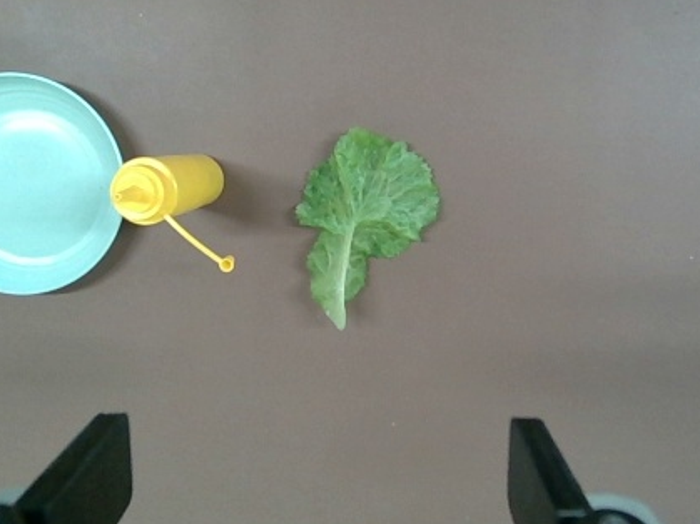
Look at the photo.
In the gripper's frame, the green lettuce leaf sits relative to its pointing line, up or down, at 0.4 in up.
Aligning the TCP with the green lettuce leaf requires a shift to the right.
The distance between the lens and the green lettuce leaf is 22.5 in.
